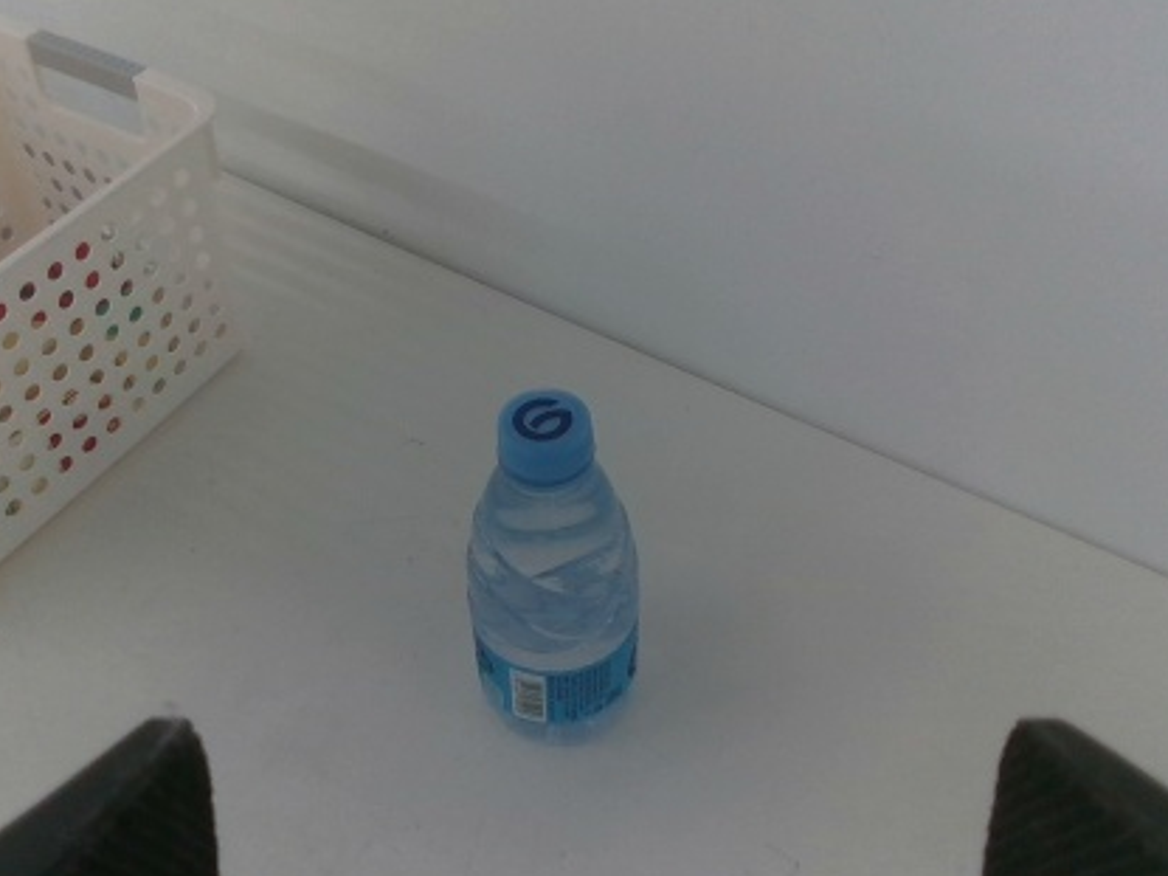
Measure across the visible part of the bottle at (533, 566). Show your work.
Actual size ≈ 6.1 cm
Opposite edges: (468, 566), (637, 566)
Size in pixels = 637 - 468 = 169 px
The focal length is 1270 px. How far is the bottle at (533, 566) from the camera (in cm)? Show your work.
Distance = focal length · actual size / size in pixels = 1270 · 6.1 / 169 = 45.8 cm
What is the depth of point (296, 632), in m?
0.562
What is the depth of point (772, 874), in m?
0.484
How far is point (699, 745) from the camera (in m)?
0.522
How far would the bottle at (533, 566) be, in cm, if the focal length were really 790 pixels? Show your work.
Distance = focal length · actual size / size in pixels = 790 · 6.1 / 169 = 28.5 cm
